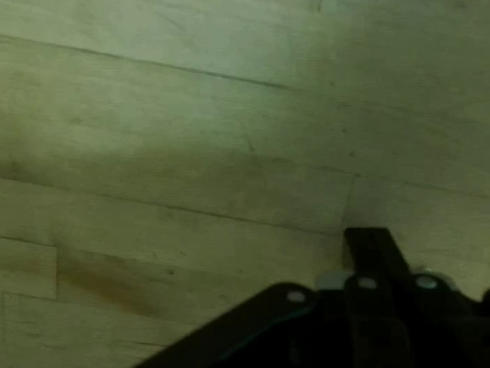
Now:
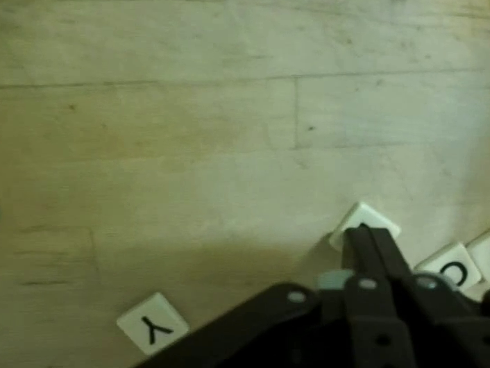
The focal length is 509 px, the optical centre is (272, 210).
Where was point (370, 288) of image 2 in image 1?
on the gripper
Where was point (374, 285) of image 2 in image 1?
on the gripper
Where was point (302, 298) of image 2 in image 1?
on the gripper
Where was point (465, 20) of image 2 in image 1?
out of view
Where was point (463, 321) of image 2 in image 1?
on the gripper
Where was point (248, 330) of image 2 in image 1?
on the gripper
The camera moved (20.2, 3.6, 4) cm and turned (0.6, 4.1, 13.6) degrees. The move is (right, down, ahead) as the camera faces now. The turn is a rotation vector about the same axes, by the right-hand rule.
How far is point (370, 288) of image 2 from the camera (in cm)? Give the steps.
Match in image 1: it moves with the camera, so can't triangulate
Depth: about 12.5 cm
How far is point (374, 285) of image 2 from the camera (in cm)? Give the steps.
Match in image 1: it moves with the camera, so can't triangulate
Depth: about 12.6 cm
